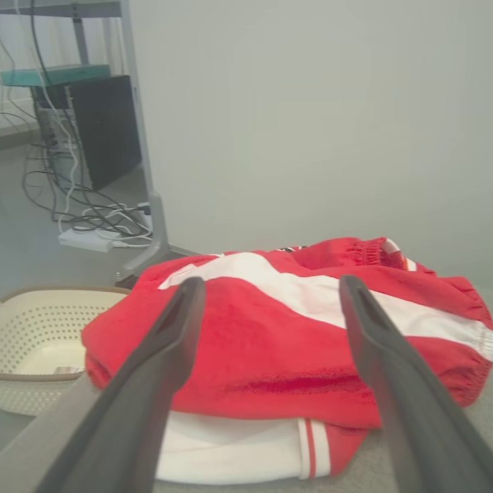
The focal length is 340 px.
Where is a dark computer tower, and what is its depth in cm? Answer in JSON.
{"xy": [94, 114], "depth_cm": 133.6}
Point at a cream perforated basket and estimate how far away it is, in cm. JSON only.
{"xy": [18, 358], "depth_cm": 63.4}
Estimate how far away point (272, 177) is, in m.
0.731
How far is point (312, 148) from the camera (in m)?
0.666
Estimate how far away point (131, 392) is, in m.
0.068
